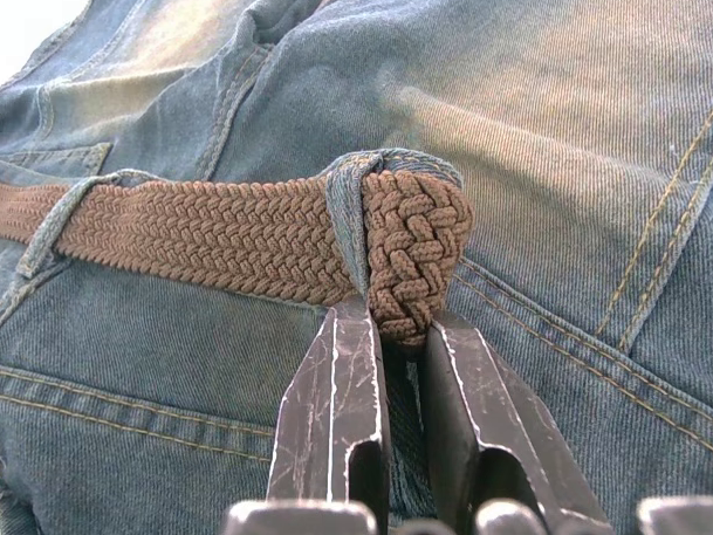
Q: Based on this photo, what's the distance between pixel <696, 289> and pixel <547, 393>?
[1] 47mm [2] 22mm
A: 1
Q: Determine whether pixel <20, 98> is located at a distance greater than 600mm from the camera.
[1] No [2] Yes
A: 1
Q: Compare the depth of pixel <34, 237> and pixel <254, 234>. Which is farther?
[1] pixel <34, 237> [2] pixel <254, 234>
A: 1
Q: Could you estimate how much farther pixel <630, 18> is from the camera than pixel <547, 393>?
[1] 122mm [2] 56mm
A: 2
